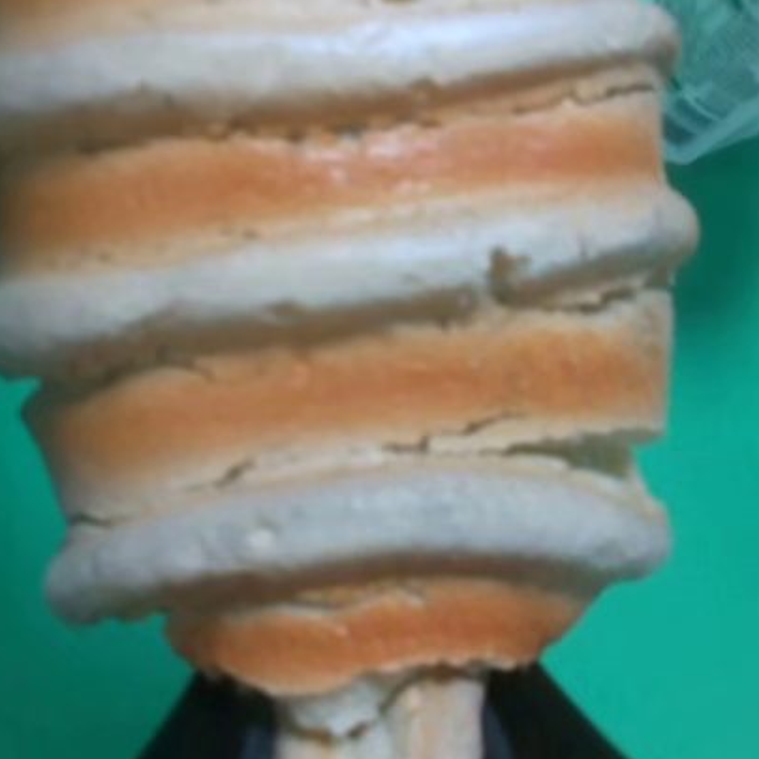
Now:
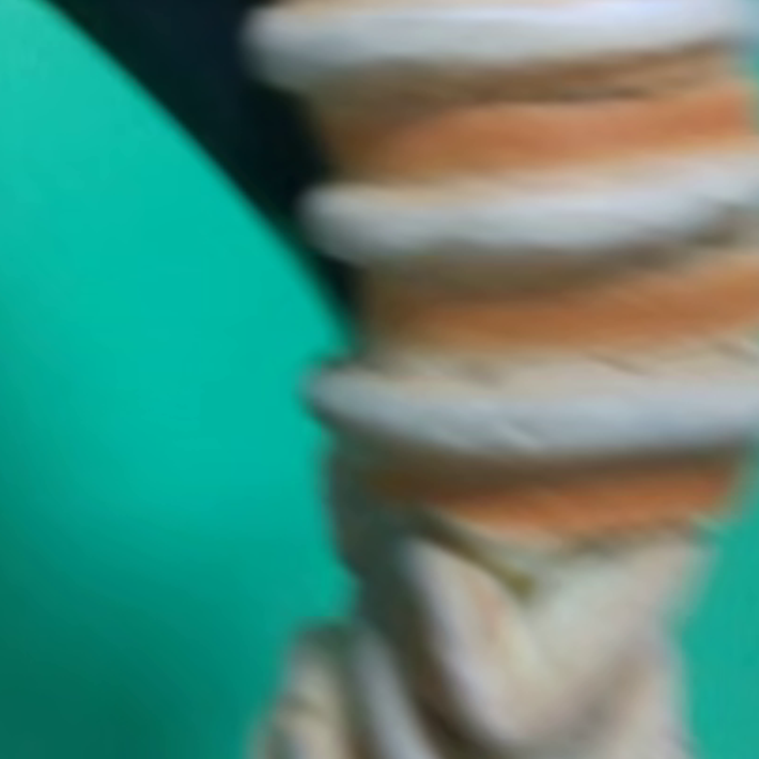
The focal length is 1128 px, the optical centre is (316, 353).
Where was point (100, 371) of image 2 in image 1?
hidden
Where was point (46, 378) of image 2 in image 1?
hidden
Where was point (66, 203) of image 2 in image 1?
hidden
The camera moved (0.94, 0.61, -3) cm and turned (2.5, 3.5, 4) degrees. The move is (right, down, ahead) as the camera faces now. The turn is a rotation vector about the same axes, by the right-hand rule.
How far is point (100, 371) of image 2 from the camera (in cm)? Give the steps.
In image 1: hidden, so can't triangulate
Depth by eye: about 35.7 cm
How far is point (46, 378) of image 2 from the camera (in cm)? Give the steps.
In image 1: hidden, so can't triangulate
Depth by eye: about 35.2 cm
